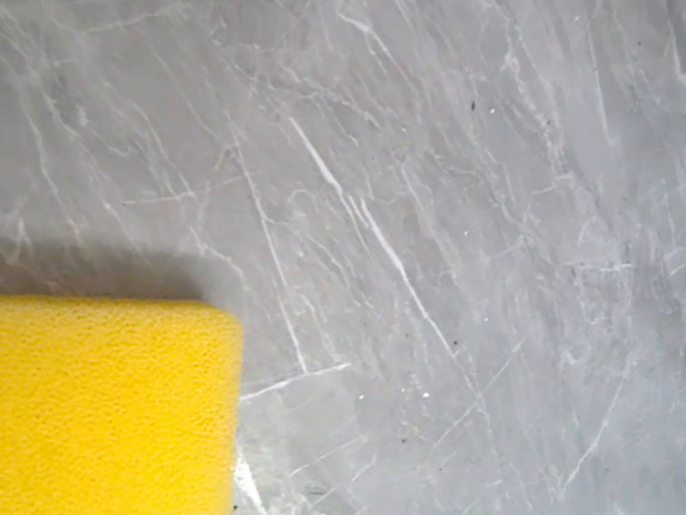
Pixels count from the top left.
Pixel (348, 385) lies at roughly 27.8 cm from the camera.
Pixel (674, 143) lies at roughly 40.4 cm from the camera.
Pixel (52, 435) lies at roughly 19.4 cm from the camera.
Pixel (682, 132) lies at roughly 40.6 cm from the camera.
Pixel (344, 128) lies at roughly 27.0 cm from the camera.
